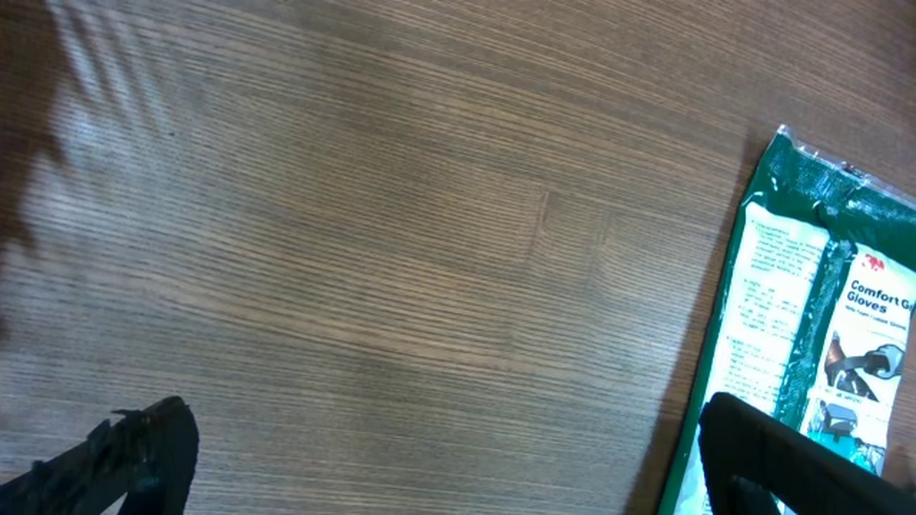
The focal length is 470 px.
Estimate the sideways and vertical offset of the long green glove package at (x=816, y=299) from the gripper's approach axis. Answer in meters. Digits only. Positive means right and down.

+0.206, +0.065

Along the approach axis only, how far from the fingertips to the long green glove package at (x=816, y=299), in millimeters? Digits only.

156

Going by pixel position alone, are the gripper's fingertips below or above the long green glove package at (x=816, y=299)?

below

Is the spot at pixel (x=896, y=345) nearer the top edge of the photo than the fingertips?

yes

